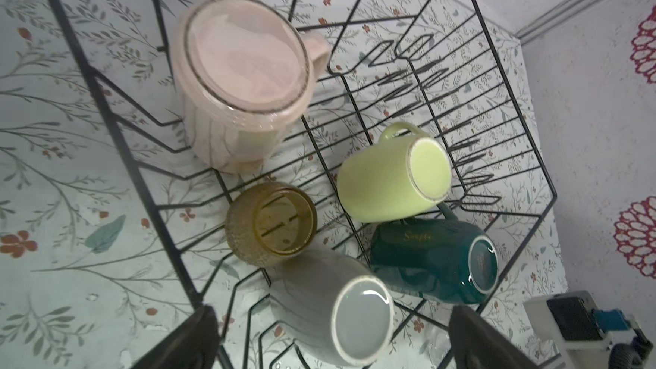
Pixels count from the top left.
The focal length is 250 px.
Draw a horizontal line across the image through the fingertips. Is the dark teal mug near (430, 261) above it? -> Yes
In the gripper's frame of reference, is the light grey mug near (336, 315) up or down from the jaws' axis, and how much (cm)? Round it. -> Down by 6 cm
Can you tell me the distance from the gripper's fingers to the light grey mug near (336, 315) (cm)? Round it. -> Approximately 7 cm
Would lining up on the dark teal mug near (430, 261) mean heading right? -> Yes
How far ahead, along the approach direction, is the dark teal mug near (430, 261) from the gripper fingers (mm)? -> Approximately 111 mm
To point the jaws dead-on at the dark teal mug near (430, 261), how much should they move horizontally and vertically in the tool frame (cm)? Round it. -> Right by 9 cm / down by 8 cm
